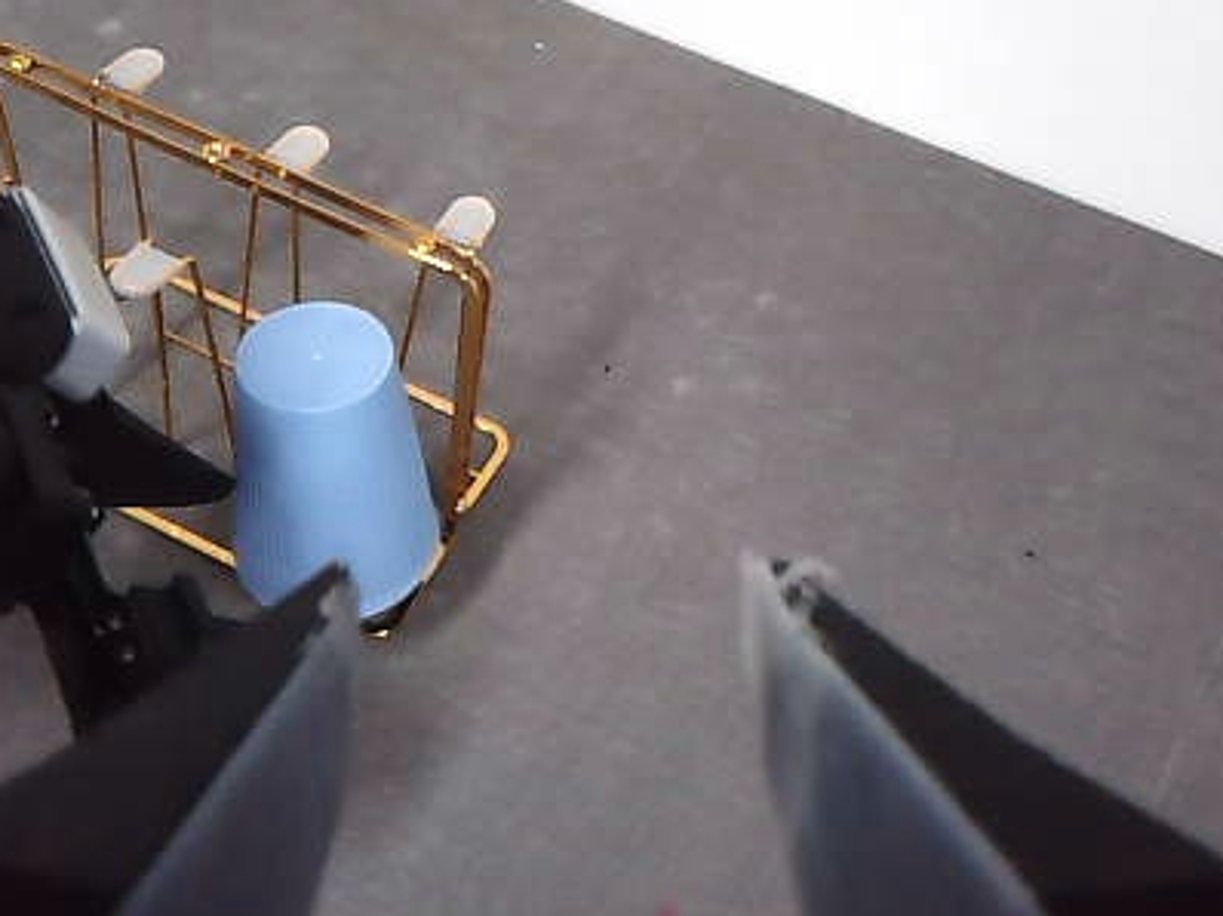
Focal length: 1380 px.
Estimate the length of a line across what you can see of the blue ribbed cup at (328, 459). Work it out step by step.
Physical size ≈ 7.2 cm
Endpoints: (238, 459), (422, 459)
Size in pixels = 422 - 238 = 184 px
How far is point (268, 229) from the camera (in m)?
0.731
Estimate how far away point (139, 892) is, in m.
0.076
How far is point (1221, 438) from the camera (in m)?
0.739
